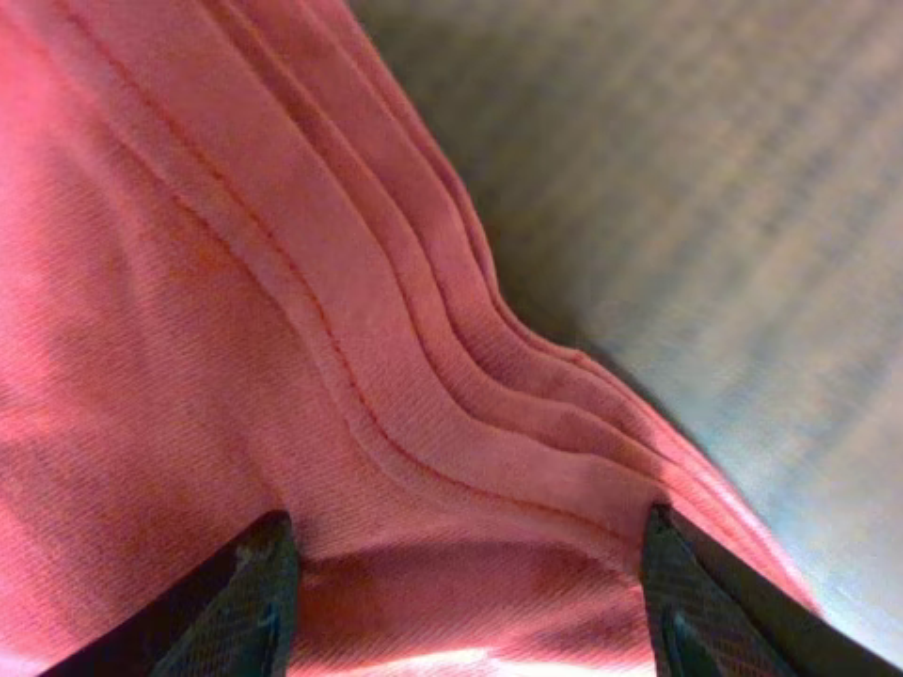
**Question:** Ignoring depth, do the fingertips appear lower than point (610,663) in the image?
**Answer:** no

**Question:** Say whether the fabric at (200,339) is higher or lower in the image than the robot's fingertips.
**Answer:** higher

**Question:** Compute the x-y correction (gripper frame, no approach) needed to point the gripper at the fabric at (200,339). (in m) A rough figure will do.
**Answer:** 0.04 m to the left; 0.03 m up

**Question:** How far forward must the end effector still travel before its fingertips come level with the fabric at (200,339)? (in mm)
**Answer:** 11 mm

